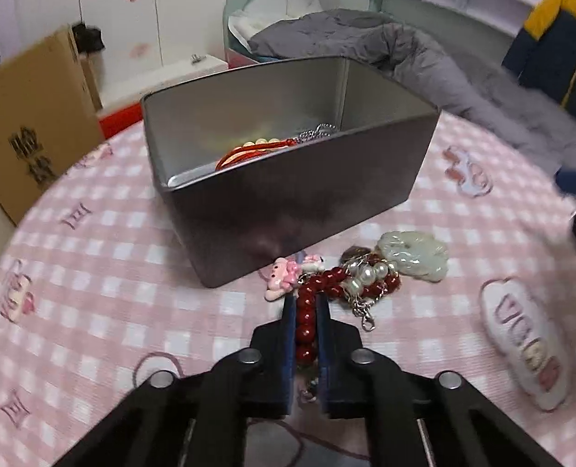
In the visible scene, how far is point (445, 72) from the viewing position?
2.149 feet

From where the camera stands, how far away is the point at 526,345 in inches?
4.28

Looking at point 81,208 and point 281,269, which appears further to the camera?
point 81,208

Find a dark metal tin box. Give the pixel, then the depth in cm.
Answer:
(304, 195), 11.9 cm

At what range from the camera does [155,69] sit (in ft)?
4.003

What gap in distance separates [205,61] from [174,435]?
5.009ft

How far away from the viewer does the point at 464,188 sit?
0.186 meters

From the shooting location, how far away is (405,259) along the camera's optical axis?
14.5 centimetres

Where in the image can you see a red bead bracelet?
[305,324]

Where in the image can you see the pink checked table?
(120, 268)

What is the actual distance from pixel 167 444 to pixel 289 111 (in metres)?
0.199

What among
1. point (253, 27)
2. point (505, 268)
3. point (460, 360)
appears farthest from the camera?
point (253, 27)

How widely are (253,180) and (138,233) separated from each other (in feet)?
0.327

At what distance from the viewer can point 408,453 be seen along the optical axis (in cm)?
4.1

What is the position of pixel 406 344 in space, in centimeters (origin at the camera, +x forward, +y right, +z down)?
(11.8, 5.5, 5.2)

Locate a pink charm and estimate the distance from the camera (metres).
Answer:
(280, 275), 0.135 metres

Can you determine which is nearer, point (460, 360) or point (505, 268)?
point (460, 360)

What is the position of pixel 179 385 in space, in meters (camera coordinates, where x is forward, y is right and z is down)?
(0.068, -0.031, 0.043)

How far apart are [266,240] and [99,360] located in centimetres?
10.6

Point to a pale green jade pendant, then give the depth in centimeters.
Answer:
[414,252], 14.8 centimeters

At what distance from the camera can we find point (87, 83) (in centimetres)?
83.3

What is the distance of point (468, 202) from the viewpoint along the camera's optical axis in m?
0.177
